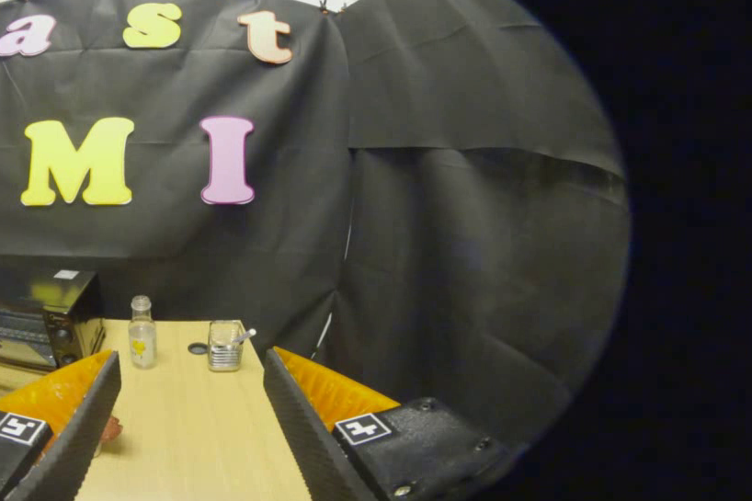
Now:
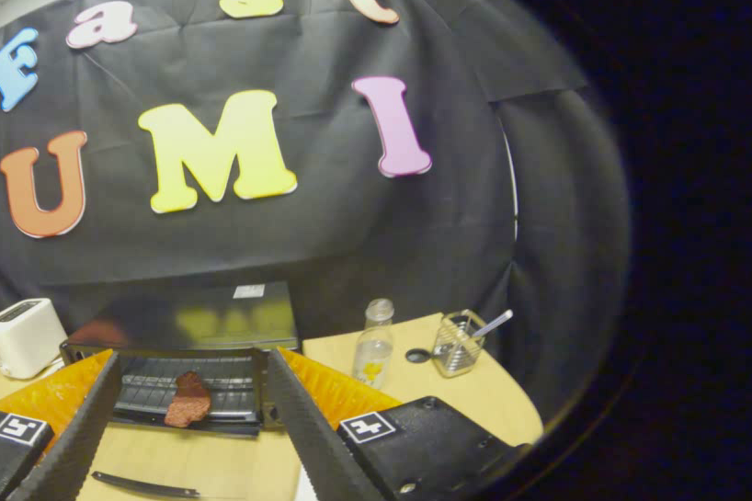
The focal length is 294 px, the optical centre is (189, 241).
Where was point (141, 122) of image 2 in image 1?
[26, 131]
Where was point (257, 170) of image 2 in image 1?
[103, 183]
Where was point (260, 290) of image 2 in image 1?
[73, 274]
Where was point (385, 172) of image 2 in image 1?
[206, 199]
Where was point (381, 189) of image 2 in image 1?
[202, 213]
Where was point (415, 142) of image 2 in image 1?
[242, 178]
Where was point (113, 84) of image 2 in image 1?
[15, 94]
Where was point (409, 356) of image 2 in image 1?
[192, 348]
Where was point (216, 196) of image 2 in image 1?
[69, 199]
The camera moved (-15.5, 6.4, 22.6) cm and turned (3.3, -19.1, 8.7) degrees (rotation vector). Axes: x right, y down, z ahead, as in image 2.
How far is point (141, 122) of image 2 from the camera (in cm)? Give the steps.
Match in image 1: (26, 131)
Lens distortion: too large to triangulate
Estimated depth: about 69.3 cm
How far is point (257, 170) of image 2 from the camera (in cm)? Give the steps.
Match in image 1: (103, 183)
Lens distortion: too large to triangulate
Estimated depth: about 66.4 cm
